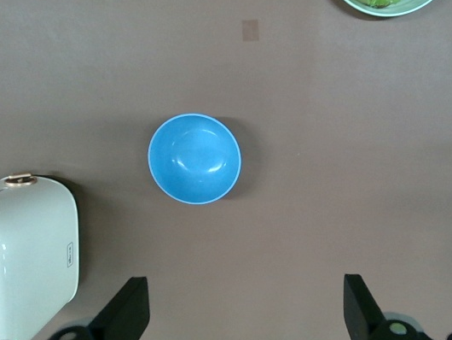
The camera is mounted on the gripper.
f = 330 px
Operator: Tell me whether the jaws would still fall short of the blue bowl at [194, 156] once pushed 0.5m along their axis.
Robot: No
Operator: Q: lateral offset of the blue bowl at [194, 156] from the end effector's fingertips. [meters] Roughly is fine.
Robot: Left by 0.11m
